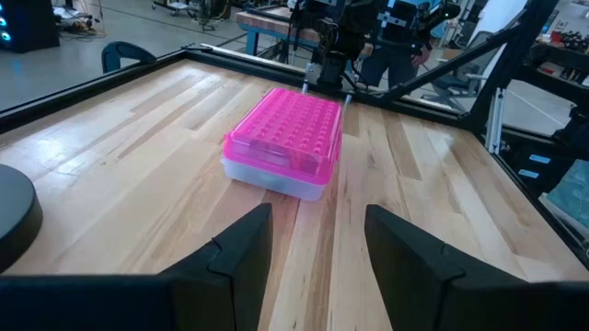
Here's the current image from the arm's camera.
how much left or right till im lined up with the bright pink textured lid seen at (282, 141)
Report lengths in inches. Reply in plain English.
The lateral offset of the bright pink textured lid seen at (282, 141) from the gripper fingertips is 1.1 in to the left.
would 20 in of forward travel leave the gripper short of the bright pink textured lid seen at (282, 141)
Return a boolean.
False
